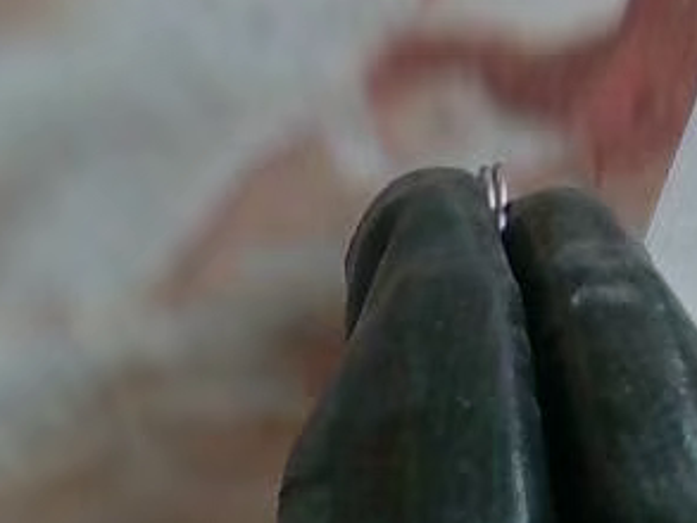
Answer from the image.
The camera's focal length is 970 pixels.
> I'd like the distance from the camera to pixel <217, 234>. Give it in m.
I'd estimate 0.127 m.
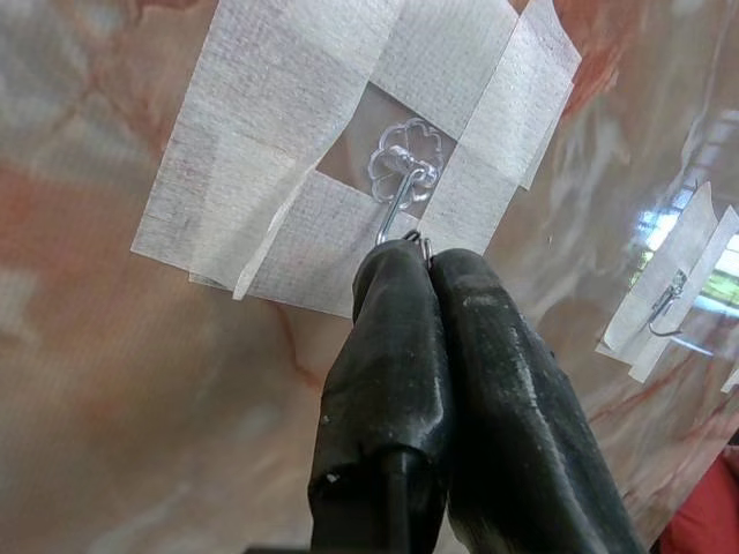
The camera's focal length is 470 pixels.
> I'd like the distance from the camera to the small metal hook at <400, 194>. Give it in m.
I'd estimate 0.124 m.
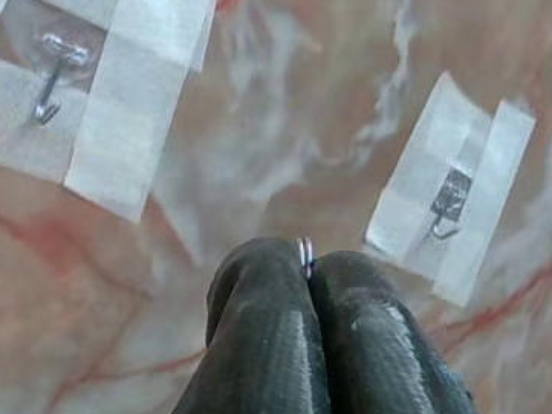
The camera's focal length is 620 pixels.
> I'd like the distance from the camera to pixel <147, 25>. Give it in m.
I'd estimate 0.196 m.
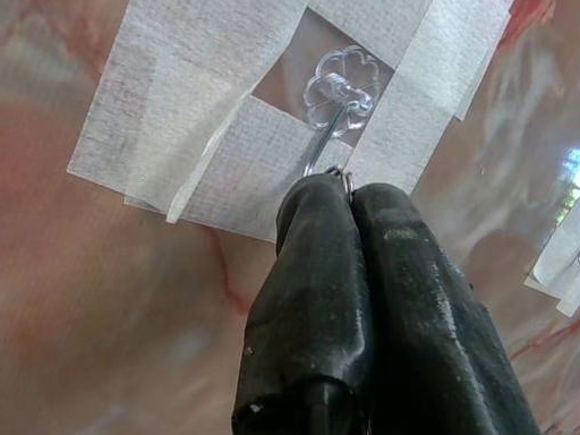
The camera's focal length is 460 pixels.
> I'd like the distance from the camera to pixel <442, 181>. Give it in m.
I'd estimate 0.157 m.
